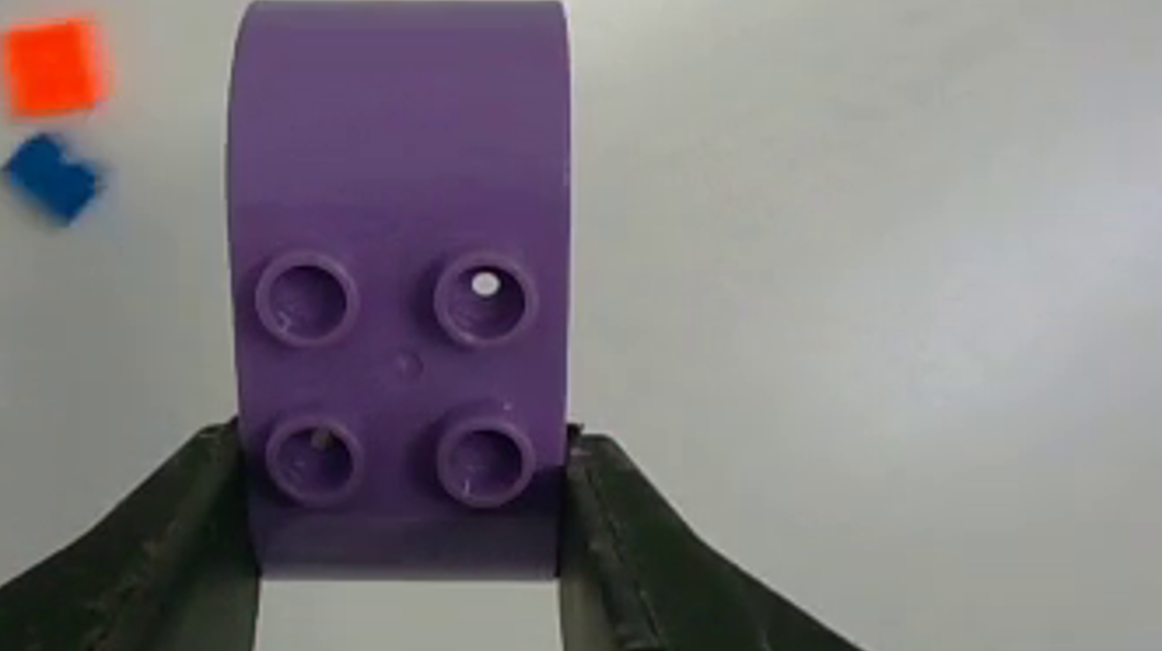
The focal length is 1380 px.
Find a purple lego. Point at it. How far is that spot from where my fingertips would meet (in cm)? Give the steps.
Where the fingertips would meet: pixel (409, 470), depth: about 14.9 cm
Purple lego: pixel (400, 131), depth: about 12.5 cm
Forward = object depth - fingertip depth = 12.5 - 14.9 = -2.4 cm
Right of the fingertips: about 0.0 cm
Down from the fingertips: about -3.4 cm
Straight-line distance = sqrt(forward^2 + right^2 + down^2) = sqrt((-2.4)^2 + 0.0^2 + (-3.4)^2) = 4.2 cm
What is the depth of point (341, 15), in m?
0.134
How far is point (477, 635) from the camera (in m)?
0.274
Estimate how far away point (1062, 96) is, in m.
0.277
